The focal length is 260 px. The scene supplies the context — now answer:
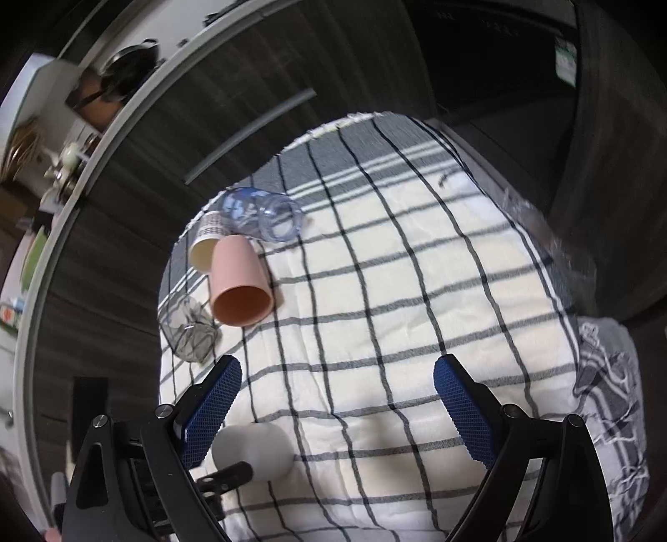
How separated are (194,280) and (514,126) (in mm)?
794

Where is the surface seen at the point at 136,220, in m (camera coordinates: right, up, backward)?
(-0.882, 0.288, -0.844)

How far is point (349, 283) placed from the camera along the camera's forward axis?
277 millimetres

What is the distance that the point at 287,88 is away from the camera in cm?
63.9

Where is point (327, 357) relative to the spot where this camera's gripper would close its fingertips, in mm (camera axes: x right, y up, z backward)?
(-12, -35, -126)

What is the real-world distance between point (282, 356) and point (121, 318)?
869 mm

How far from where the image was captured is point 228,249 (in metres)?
0.297

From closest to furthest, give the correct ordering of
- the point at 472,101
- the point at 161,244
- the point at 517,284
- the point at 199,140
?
the point at 517,284 < the point at 472,101 < the point at 199,140 < the point at 161,244

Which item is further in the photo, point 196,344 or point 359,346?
point 196,344

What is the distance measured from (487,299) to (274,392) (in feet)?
0.786

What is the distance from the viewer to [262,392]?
0.881ft

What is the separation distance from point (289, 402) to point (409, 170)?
0.311m

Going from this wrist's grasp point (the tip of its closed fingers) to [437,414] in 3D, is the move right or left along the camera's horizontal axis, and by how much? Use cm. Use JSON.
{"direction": "right", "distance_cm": 8.4}

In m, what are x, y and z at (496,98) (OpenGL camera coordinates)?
(0.400, 0.475, -0.422)

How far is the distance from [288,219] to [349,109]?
0.705 m

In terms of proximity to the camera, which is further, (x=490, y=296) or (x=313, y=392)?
(x=313, y=392)

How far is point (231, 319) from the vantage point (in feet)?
0.961

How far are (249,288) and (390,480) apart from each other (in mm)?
265

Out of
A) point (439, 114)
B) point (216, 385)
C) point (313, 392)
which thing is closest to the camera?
point (216, 385)

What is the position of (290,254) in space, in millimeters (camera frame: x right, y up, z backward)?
(-61, 41, -329)

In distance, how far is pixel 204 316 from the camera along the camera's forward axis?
34.7 cm

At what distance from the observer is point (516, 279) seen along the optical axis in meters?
0.200

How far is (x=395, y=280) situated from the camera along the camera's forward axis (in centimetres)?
25.5

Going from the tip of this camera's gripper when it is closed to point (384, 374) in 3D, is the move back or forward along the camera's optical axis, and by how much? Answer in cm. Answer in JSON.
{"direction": "forward", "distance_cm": 9.4}

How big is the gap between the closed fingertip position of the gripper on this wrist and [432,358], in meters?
0.120

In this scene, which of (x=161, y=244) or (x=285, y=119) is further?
(x=161, y=244)

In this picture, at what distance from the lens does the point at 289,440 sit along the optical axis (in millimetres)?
232
